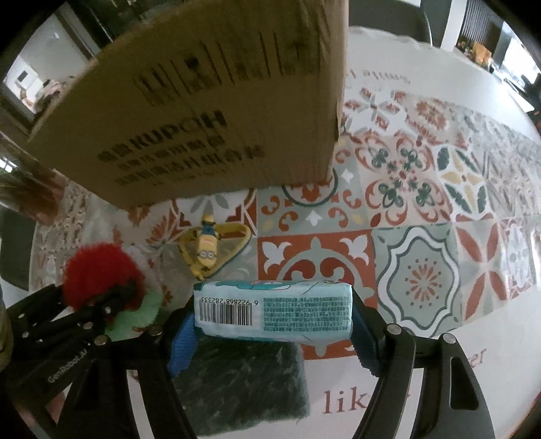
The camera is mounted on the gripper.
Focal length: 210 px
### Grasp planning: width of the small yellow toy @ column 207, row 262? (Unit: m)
0.036 m.

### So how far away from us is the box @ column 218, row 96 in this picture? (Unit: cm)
8.1 cm.

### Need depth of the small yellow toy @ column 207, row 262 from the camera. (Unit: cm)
14.6 cm.

